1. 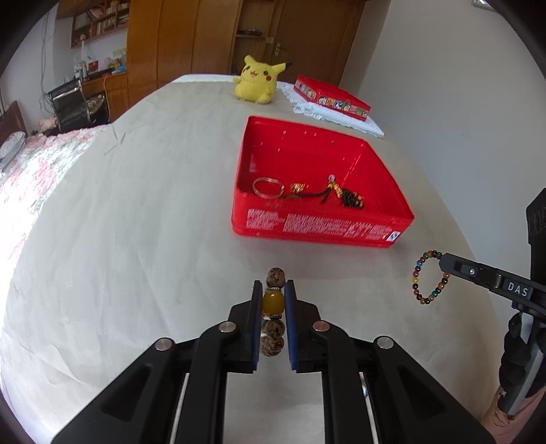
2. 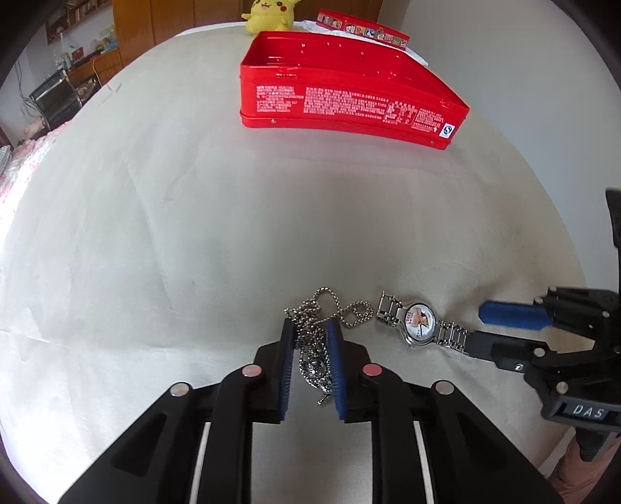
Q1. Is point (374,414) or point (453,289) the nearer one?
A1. Point (374,414).

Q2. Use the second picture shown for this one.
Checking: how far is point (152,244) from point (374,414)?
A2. 163 millimeters.

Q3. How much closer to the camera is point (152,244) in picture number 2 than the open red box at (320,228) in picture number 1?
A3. 113 millimeters.

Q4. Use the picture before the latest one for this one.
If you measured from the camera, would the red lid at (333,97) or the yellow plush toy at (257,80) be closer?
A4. The yellow plush toy.

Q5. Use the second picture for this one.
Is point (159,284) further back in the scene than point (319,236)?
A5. No.

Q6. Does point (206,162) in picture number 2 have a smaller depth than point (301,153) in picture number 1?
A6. Yes.

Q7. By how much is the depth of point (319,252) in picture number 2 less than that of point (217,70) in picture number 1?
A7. 1352 millimeters.

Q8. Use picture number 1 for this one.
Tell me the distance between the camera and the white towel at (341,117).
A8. 596 millimeters.

